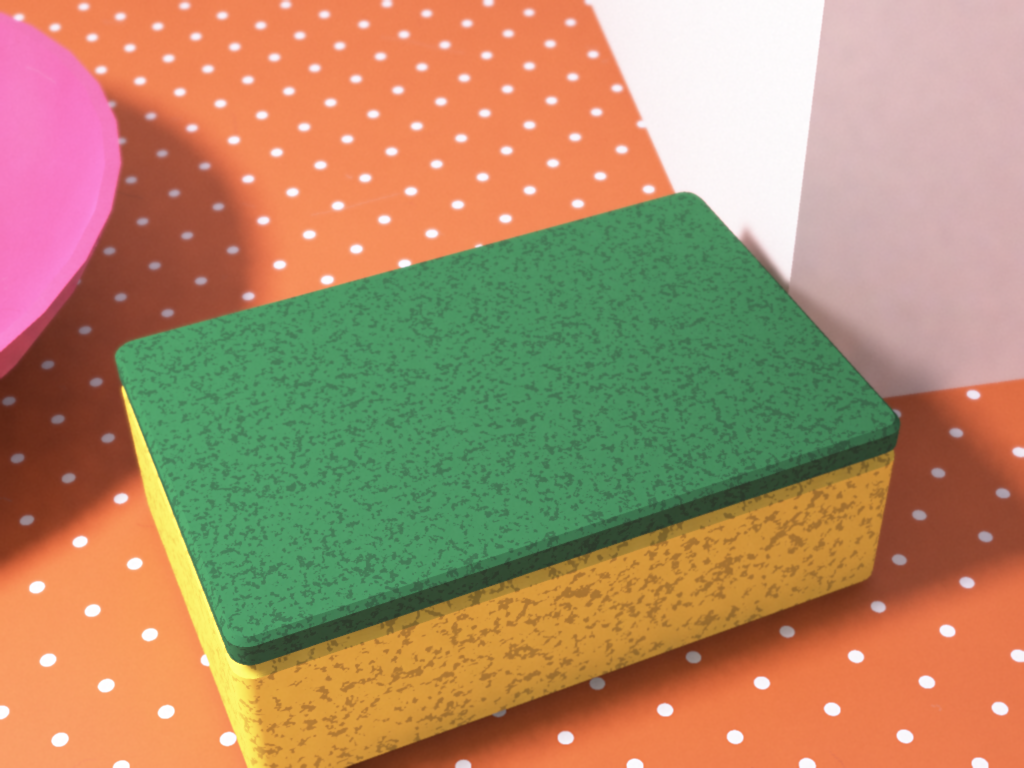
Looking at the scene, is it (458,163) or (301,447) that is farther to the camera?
(458,163)

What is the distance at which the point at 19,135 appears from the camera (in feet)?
1.179

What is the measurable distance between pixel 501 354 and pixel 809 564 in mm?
62

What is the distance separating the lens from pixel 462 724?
0.265 m

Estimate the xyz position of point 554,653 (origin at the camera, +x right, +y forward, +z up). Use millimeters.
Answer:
(7, 263, -42)

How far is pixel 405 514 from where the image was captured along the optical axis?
9.87 inches

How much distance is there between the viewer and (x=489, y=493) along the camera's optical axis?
0.254m

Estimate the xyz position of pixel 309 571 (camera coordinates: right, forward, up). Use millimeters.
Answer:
(-29, 242, -27)

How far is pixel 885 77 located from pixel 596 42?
0.528ft

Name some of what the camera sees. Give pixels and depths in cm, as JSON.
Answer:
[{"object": "sponge", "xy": [499, 475], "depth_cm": 25.7}]

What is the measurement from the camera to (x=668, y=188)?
14.86 inches

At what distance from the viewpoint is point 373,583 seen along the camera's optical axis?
0.240 meters

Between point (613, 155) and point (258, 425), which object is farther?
point (613, 155)

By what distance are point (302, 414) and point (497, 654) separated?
0.162 feet

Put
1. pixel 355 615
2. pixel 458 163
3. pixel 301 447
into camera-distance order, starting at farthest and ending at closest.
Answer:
pixel 458 163
pixel 301 447
pixel 355 615

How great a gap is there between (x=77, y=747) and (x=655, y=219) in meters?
0.136

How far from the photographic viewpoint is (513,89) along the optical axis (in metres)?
0.410

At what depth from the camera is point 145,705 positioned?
27.1 centimetres
